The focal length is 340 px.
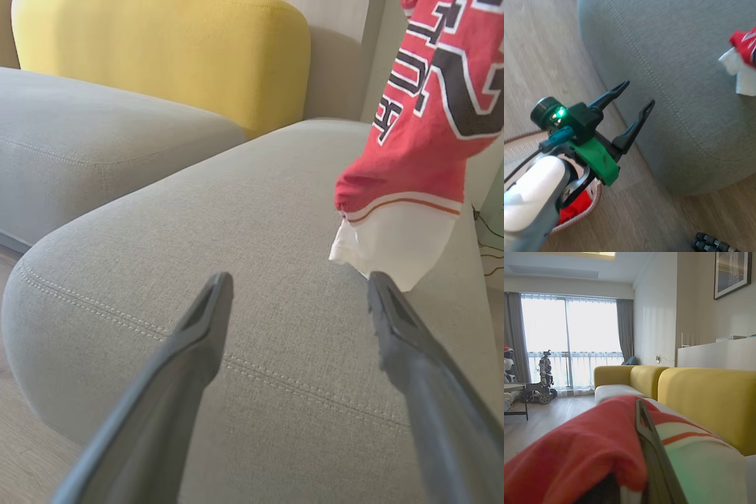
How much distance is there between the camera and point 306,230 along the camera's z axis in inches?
16.72

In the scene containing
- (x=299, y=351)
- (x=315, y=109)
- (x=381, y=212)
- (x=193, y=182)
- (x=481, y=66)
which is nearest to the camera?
(x=481, y=66)

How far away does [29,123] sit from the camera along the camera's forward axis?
756 mm

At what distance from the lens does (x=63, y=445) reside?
22.46 inches

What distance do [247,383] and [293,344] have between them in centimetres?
5.0

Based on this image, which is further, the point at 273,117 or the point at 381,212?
the point at 273,117

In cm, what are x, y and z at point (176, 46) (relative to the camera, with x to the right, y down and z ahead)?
(-22.3, -61.4, 104.7)

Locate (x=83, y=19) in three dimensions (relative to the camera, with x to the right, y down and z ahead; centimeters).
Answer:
(-54.8, -76.2, 117.6)

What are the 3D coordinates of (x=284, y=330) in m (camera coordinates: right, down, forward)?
(0.029, 0.071, 0.311)

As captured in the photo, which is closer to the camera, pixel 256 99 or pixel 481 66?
pixel 481 66

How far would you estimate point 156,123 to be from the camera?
32.40 inches

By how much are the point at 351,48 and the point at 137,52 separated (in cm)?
68.0

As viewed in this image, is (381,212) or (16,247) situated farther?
(16,247)

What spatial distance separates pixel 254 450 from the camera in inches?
11.62

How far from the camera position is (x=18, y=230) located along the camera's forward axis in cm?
82.0

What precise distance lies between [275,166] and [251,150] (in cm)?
9.7

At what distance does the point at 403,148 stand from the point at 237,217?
10.70 inches

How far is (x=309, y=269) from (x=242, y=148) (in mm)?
422

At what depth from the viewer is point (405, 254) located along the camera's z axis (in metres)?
0.27

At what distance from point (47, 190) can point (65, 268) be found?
390mm

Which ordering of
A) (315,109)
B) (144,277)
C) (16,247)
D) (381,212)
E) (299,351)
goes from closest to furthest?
(381,212), (299,351), (144,277), (16,247), (315,109)

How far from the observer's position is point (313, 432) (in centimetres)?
27.3

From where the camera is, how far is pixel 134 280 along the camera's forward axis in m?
0.37
